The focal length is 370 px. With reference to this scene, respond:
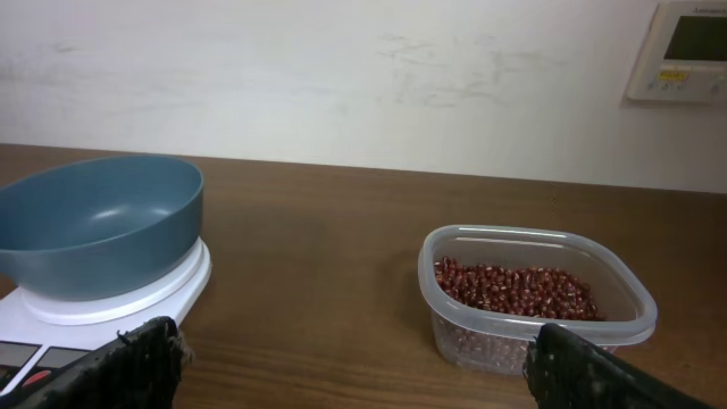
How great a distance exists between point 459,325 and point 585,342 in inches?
6.92

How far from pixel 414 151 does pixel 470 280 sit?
0.336 metres

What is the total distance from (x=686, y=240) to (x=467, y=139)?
1.040 feet

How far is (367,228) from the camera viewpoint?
0.470m

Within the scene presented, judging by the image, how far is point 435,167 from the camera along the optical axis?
2.058 feet

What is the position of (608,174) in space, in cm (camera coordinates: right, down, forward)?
(41.0, -4.9, 60.4)

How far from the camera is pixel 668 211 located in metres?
0.536

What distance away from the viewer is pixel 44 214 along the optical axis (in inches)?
13.26

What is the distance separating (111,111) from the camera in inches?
25.08

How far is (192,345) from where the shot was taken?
0.992ft

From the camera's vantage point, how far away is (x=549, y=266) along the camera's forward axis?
0.333 metres

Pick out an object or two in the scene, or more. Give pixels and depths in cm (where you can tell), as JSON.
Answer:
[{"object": "wall panel", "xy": [687, 51], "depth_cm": 50.2}, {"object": "clear rectangular tub", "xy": [636, 307]}, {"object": "scale", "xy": [125, 301], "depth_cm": 29.2}, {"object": "bowl", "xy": [102, 227], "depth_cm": 37.0}, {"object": "red-brown beans", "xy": [512, 289], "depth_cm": 30.9}]

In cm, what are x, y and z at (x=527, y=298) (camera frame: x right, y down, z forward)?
(13.6, 7.7, 29.8)

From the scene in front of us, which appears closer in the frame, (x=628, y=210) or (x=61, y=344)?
(x=61, y=344)

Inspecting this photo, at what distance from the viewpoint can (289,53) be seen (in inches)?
22.20

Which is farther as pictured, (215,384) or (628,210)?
(628,210)

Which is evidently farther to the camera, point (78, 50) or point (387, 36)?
point (78, 50)

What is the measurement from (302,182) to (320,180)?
1.14 inches
